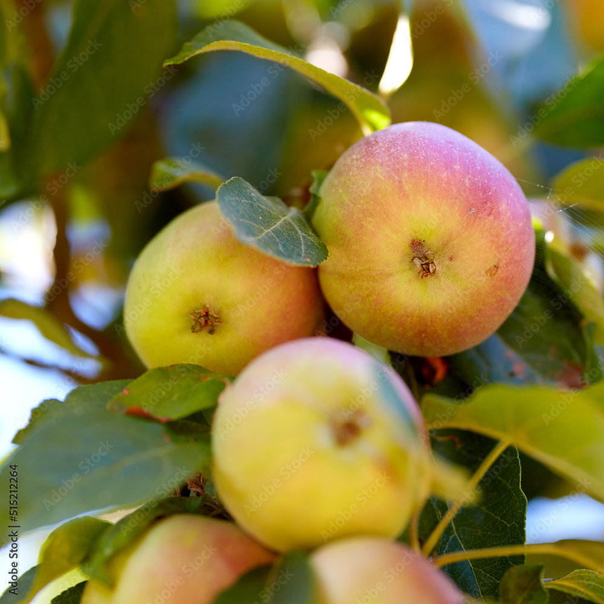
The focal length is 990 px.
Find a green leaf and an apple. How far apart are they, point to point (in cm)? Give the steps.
Green leaf: pixel (285, 57), depth ≈ 32.2 cm
Apple: pixel (423, 240), depth ≈ 29.9 cm
Offset in the image plane ≈ 7.4 cm
Depth offset = 32.2 - 29.9 = 2.3 cm
Distance = √(offset in the image plane² + depth offset²) = √(7.4² + 2.3²) = 7.7 cm
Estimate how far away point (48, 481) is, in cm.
24.1
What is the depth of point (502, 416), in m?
0.249
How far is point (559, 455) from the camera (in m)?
0.244
